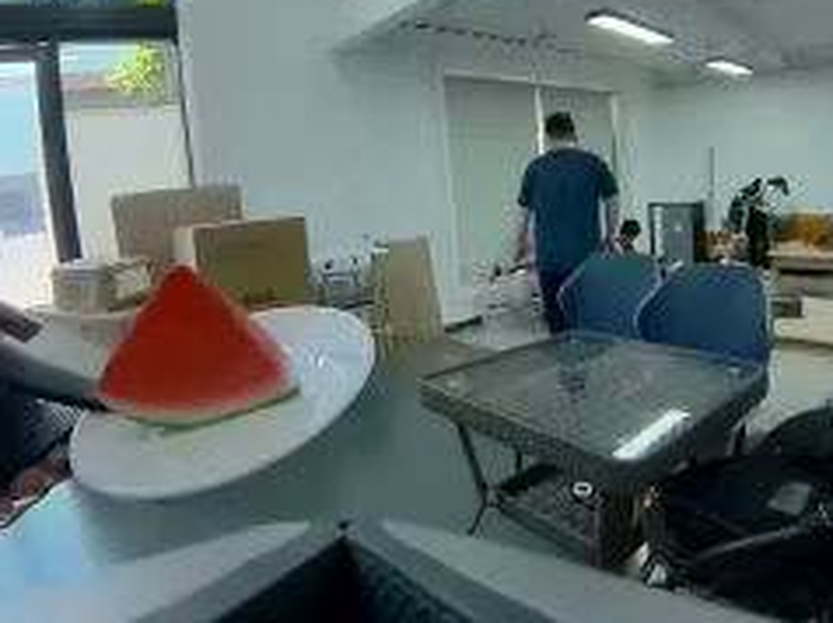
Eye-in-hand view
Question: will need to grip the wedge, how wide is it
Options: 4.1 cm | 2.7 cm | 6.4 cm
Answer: 6.4 cm

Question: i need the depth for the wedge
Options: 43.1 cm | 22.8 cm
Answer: 22.8 cm

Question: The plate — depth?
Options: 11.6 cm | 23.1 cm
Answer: 23.1 cm

